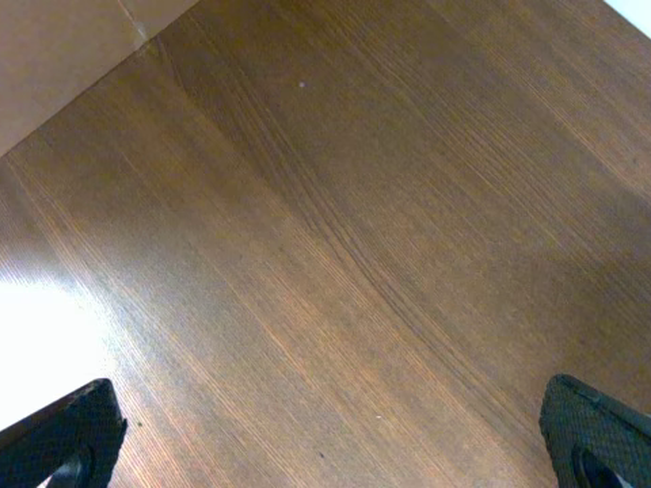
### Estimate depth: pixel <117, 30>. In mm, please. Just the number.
485

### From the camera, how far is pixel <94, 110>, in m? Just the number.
0.506

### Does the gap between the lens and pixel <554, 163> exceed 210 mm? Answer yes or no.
Yes.

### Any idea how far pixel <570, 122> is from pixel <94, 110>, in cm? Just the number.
53.0

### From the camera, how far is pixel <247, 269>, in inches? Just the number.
18.0

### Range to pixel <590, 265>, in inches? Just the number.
17.1

